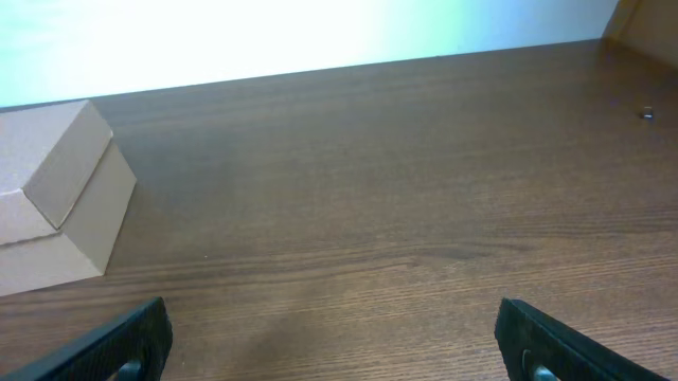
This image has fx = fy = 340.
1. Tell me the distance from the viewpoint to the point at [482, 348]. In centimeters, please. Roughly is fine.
It's about 23 centimeters away.
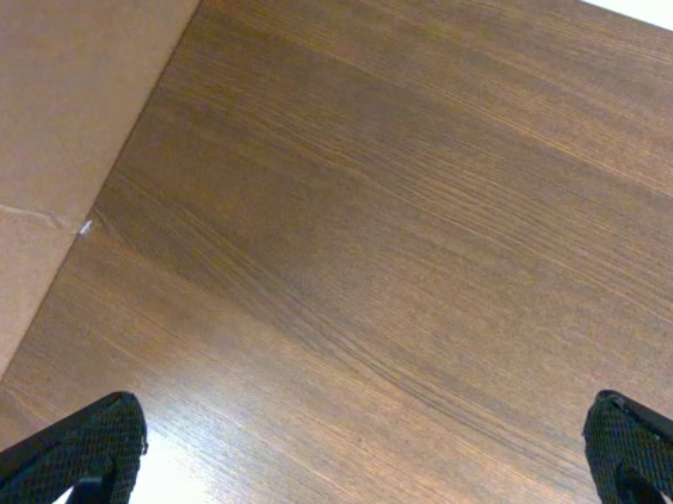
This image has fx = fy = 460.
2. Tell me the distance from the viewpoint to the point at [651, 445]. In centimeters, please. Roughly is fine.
It's about 7 centimeters away.
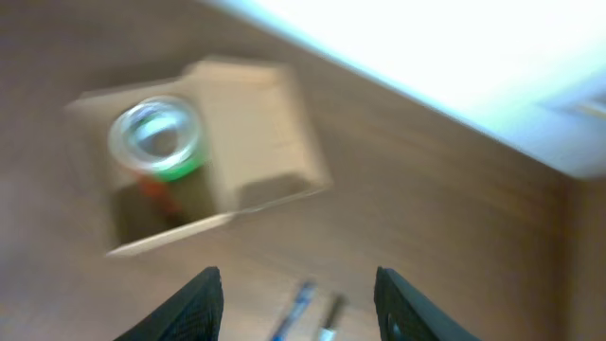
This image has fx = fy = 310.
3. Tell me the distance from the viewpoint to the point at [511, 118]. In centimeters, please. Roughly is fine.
It's about 59 centimeters away.
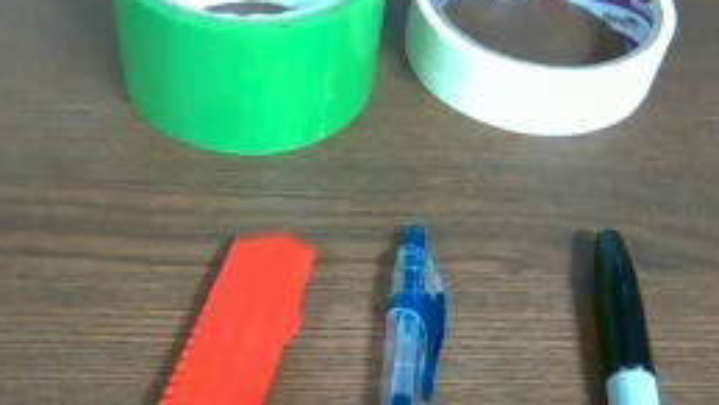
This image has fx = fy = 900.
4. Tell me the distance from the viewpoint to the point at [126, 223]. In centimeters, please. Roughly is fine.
It's about 27 centimeters away.
